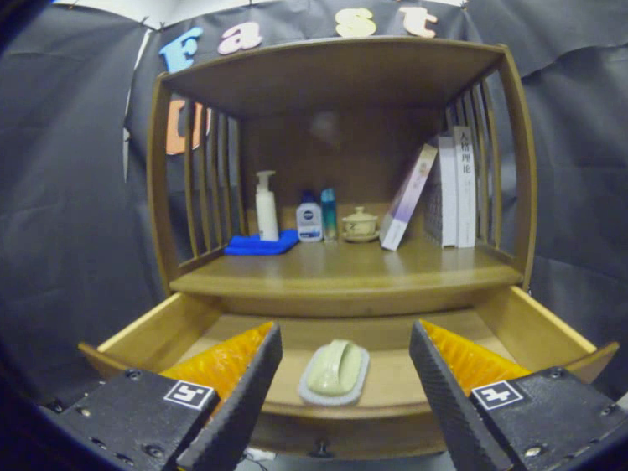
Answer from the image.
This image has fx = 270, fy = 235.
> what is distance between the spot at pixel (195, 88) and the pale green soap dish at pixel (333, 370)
56.7 centimeters
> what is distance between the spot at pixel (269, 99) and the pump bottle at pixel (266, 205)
27.6 centimeters
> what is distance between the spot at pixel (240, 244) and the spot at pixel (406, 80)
51.3 centimeters
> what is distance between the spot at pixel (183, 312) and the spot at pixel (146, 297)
97.1 centimeters
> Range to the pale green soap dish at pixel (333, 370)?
28.4 centimeters
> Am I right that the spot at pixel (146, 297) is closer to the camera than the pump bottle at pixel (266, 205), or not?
no
